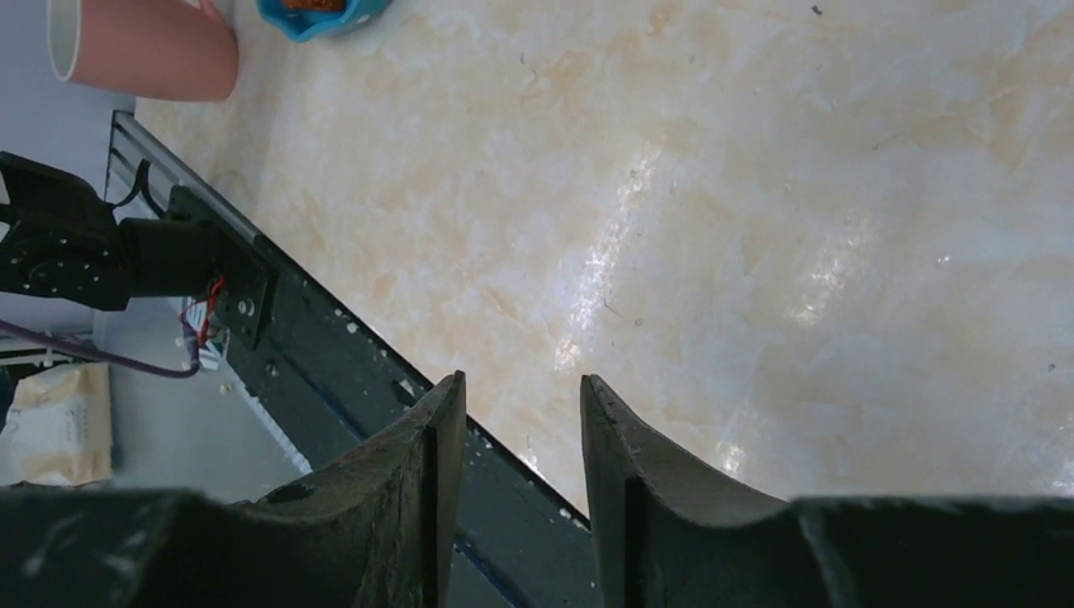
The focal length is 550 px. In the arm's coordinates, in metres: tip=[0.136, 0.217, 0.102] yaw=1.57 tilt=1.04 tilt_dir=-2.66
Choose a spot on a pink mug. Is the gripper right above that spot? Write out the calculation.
Pink mug: pixel (139, 47)
Spot straight below the gripper: (669, 357)
Offset right in the picture ≈ -0.358 m
Offset up in the picture ≈ 0.200 m
Picture right, in the arm's axes = (cos(yaw), sin(yaw)) = (cos(1.57), sin(1.57)) = (0.001, 1.000)
Picture up, in the arm's axes = (-sin(yaw), cos(yaw)) = (-1.000, 0.001)
Move = offset right * picture right + offset up * picture up = -0.358 * (0.001, 1.000) + 0.200 * (-1.000, 0.001) = (-0.200, -0.358) m
New position = tip + move = (0.136, 0.217) + (-0.200, -0.358) = (-0.064, -0.141) m
Distance to move = sqrt((-0.200)^2 + (-0.358)^2) = 0.410 m
Lined up (within 0.02 m)? 0.410 >= 0.02, so no
